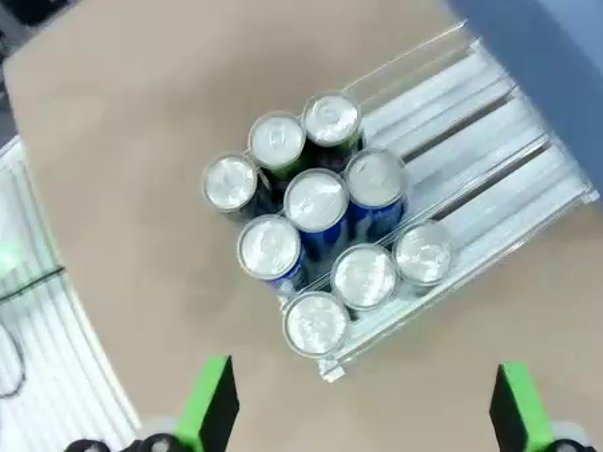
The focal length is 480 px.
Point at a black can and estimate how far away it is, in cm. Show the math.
Location: (237, 190)
Edges: (209, 202), (263, 175)
Span in pixels = √((263 - 209)² + (202 - 175)²) = 60 px
Actual span ≈ 5.3 cm
Depth = focal length × actual span / span in pixels = 480 × 5.3 / 60 = 42.4 cm
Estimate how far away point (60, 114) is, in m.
0.576
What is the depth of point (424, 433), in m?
0.478
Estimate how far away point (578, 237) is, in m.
0.515
